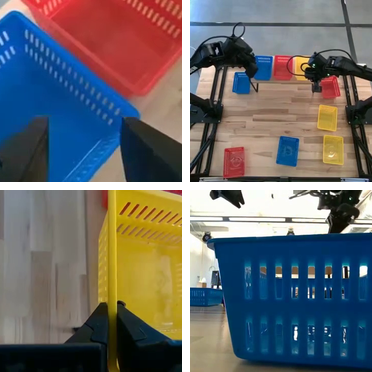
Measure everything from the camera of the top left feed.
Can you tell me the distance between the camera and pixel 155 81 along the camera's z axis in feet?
0.957

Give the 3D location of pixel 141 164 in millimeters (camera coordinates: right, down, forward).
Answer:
(13, 20, 88)

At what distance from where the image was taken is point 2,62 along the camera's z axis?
1.041 feet

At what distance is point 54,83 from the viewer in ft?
1.063

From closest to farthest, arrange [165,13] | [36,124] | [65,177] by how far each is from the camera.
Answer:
[36,124]
[65,177]
[165,13]

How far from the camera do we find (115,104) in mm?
278

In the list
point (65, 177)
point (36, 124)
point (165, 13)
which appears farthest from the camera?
point (165, 13)

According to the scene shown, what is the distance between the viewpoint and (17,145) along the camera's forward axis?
81mm

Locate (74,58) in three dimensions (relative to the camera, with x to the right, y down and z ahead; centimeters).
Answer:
(-1.6, -2.9, 28.3)

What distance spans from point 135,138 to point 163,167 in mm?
17

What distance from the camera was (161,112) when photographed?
19.16 inches

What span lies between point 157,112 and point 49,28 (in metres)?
0.241

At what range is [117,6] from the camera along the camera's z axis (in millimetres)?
370

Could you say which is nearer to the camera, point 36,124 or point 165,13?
point 36,124

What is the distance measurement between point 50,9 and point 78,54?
0.282 ft

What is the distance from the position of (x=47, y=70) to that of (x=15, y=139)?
0.800 feet

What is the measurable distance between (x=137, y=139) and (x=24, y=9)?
12.09 inches

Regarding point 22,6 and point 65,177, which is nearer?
point 65,177

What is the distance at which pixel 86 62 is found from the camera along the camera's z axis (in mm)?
300

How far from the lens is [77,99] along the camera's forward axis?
1.046ft

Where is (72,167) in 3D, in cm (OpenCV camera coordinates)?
(-1.8, 7.1, 29.5)

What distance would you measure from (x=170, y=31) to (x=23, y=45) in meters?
0.165
